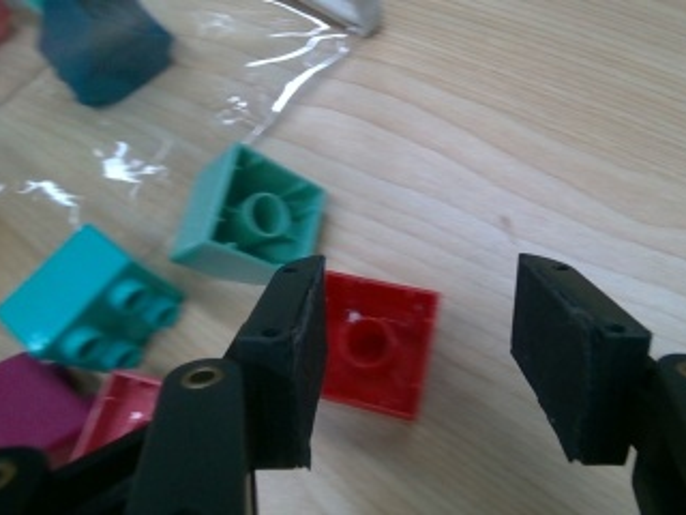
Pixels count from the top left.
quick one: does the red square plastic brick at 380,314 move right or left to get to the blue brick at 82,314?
left
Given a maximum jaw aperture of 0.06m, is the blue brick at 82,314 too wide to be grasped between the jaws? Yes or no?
no
